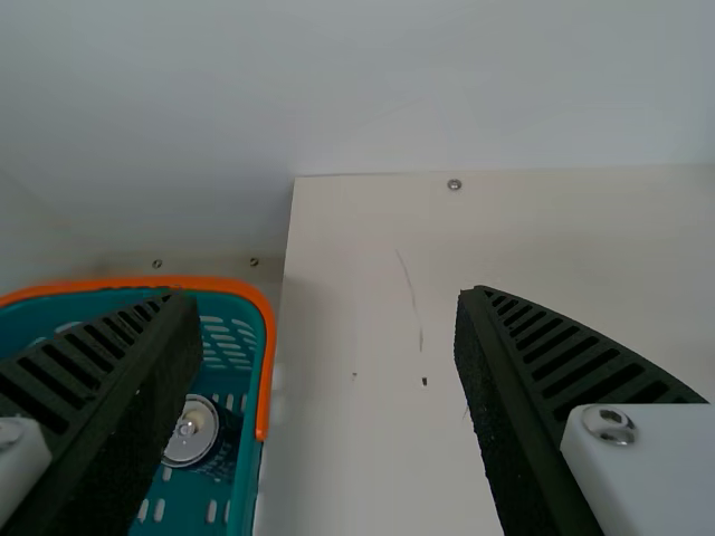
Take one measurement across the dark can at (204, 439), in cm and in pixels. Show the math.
Actual size ≈ 5.4 cm
Endpoints: (196, 471), (214, 402)
Size in the image = √((214 − 196)² + (471 − 402)²) = 71 px
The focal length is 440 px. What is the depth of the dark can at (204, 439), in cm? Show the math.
Depth = focal length × actual size ÷ size in the image = 440 × 5.4 ÷ 71 = 33.5 cm
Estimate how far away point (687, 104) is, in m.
0.383
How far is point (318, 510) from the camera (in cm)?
31.4
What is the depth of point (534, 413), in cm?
7.7
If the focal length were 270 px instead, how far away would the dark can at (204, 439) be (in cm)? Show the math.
Depth = focal length × actual size ÷ size in the image = 270 × 5.4 ÷ 71 = 20.5 cm
